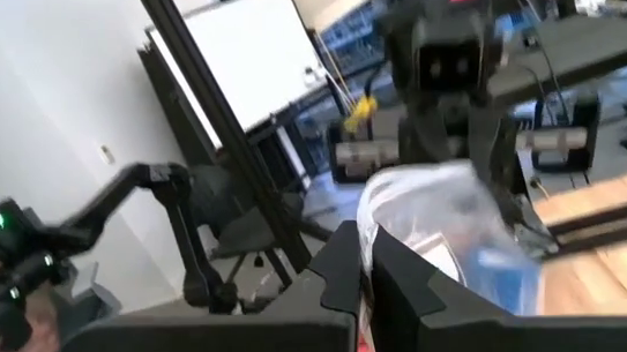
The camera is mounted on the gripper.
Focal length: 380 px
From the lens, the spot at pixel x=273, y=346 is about 4 centimeters away.
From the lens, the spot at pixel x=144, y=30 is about 285 centimeters away.
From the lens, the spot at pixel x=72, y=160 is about 250 centimeters away.
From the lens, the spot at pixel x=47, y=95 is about 241 centimeters away.
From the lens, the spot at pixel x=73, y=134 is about 248 centimeters away.
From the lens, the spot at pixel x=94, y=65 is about 262 centimeters away.
